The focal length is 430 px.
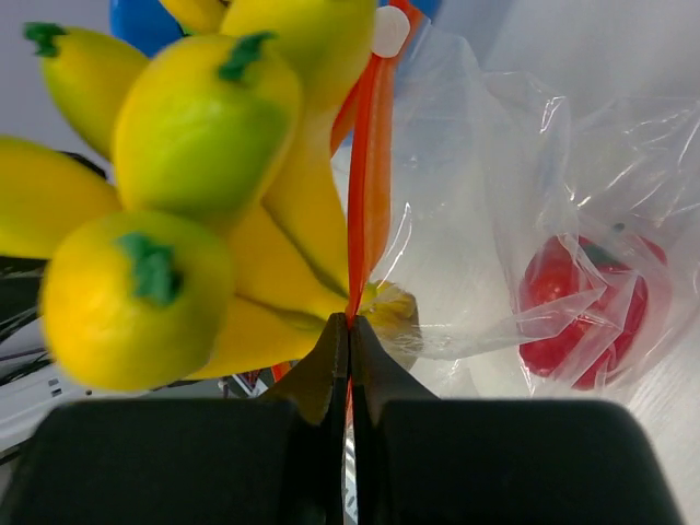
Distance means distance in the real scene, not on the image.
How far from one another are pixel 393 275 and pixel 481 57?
0.191m

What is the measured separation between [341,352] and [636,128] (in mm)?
267

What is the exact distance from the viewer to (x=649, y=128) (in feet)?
0.867

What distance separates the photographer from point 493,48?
318 mm

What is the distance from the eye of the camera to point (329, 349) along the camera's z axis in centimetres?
10.7

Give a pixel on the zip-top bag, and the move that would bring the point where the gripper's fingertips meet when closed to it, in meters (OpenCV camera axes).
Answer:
(514, 153), offset (0.120, -0.103, 0.164)

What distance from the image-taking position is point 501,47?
314 mm

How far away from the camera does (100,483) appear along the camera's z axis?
0.030 metres

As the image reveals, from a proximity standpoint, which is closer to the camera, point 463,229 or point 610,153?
point 610,153

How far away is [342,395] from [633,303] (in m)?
0.262

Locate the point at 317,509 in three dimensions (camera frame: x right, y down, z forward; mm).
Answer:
(-5, 35, 61)

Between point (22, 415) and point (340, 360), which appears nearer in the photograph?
point (340, 360)

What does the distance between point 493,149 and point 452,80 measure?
68 mm

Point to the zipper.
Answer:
(366, 164)

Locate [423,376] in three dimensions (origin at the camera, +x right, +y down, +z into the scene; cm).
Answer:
(6.2, 9.8, 38.3)

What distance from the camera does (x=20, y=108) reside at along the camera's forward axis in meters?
0.508

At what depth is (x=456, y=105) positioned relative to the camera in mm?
339

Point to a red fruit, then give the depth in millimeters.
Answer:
[580, 306], 278 millimeters

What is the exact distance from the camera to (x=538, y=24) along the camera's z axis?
0.297 metres

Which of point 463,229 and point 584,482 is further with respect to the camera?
point 463,229
